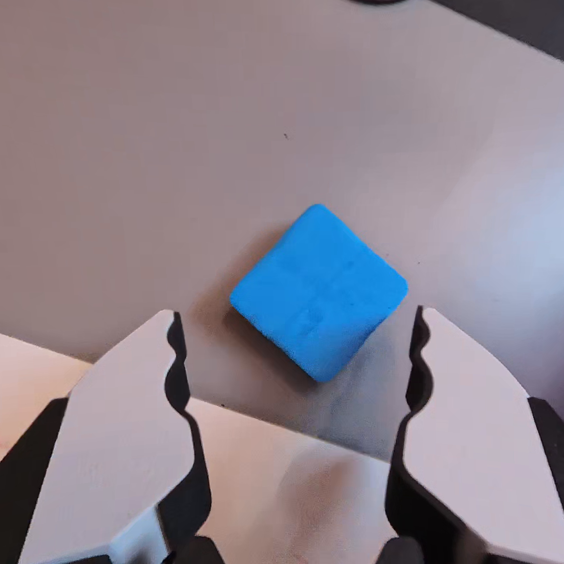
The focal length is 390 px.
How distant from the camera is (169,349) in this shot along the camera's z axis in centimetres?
10.3

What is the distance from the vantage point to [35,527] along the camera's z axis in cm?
6.0

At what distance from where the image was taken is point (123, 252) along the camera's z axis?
0.559 ft

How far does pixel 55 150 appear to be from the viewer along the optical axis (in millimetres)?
178

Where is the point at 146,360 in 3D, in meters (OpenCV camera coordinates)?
(-0.034, 0.021, 0.100)

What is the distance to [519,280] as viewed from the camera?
16.2 cm

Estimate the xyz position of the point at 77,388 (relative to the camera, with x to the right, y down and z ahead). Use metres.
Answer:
(-0.047, 0.025, 0.090)

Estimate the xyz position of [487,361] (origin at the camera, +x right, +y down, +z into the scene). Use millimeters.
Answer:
(53, 21, 96)

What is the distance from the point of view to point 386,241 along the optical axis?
0.167 m

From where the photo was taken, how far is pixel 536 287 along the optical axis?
0.161 m

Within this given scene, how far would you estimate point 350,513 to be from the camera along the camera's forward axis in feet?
0.492

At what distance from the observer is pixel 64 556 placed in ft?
0.182
